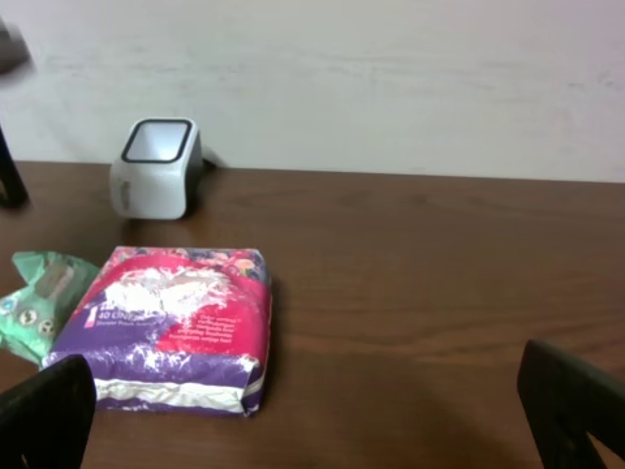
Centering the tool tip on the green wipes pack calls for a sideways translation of 193 mm to the left.
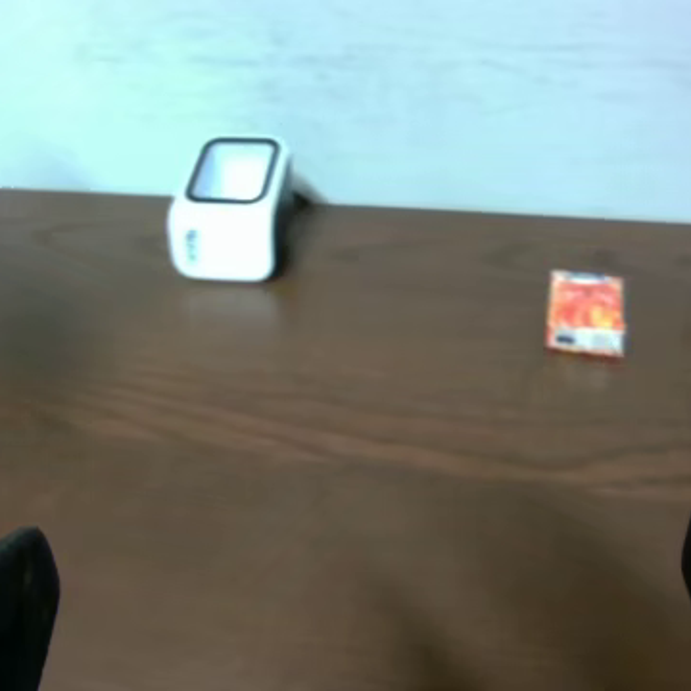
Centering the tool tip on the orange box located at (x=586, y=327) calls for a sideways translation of 159 mm to the right.
